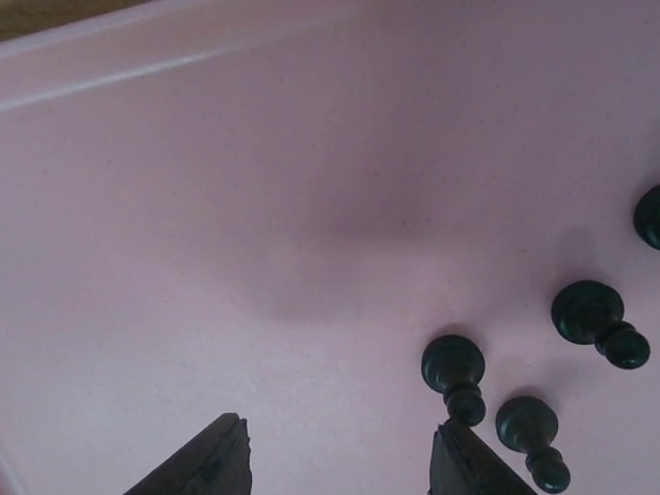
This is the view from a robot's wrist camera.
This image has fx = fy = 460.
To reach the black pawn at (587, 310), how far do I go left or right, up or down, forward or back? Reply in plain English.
In the tool frame, the black pawn at (587, 310) is offset from the fingertips by 2.2 inches to the right, 0.8 inches up and 0.8 inches forward.

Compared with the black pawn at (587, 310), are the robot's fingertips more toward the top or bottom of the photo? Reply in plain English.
The robot's fingertips are nearer the bottom of the photo than the black pawn at (587, 310).

